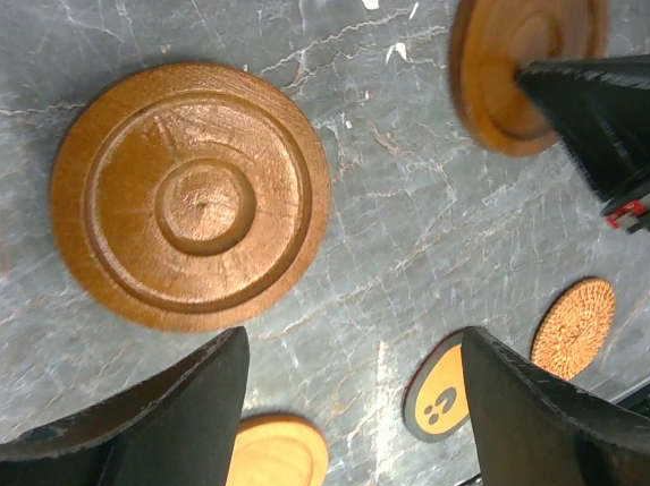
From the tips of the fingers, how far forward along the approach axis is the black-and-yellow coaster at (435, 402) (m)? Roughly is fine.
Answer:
Something like 0.07 metres.
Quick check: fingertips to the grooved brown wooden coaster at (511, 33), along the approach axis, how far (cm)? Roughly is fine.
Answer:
The grooved brown wooden coaster at (511, 33) is 17 centimetres ahead.
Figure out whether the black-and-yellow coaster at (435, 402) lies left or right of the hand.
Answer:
Easy: right.
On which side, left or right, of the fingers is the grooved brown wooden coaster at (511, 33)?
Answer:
Confirmed: right.
